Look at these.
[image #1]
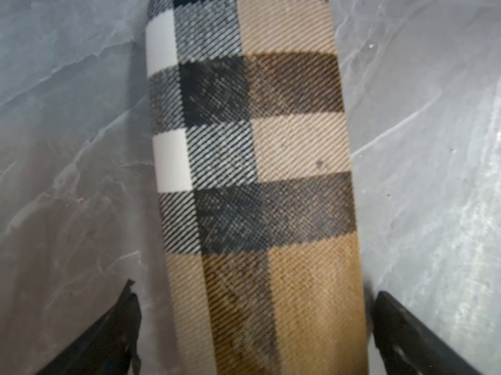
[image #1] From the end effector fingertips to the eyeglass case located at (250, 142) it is 6 cm.
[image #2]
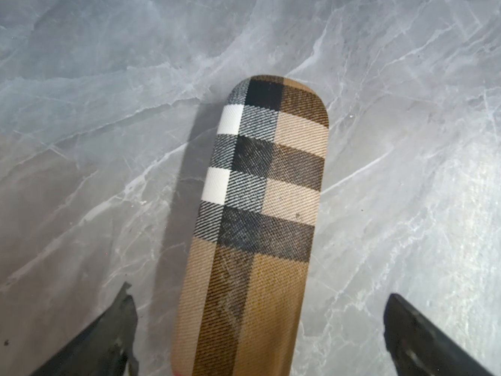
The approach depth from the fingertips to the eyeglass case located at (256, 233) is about 3 cm.
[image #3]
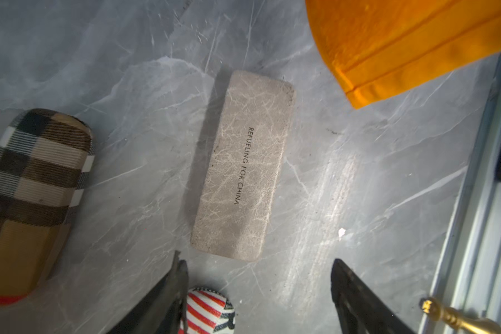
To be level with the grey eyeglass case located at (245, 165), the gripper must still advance 9 cm.
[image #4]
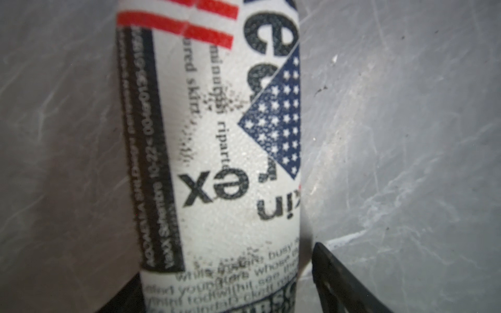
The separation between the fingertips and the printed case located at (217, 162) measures 6 cm.
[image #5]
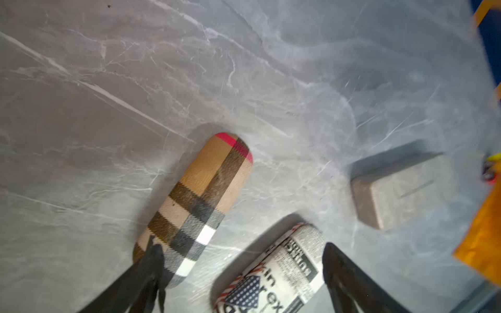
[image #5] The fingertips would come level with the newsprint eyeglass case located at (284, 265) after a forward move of 6 cm.
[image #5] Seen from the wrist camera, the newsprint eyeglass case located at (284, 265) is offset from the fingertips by 4 cm to the right.
